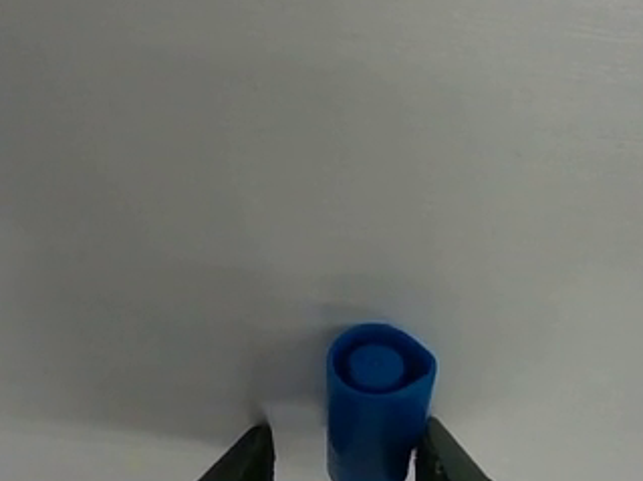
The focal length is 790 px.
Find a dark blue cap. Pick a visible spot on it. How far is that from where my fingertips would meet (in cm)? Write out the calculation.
Where the fingertips would meet: pixel (337, 436), depth ≈ 14.9 cm
Dark blue cap: pixel (381, 373), depth ≈ 12.4 cm
Forward = object depth - fingertip depth = 12.4 - 14.9 = -2.5 cm
Right of the fingertips ≈ 0.7 cm
Down from the fingertips ≈ -1.3 cm
Total distance = sqrt(forward^2 + right^2 + down^2) = sqrt((-2.5)^2 + 0.7^2 + (-1.3)^2) = 2.9 cm
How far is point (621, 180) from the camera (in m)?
0.106
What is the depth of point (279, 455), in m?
0.153
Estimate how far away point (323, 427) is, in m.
0.146
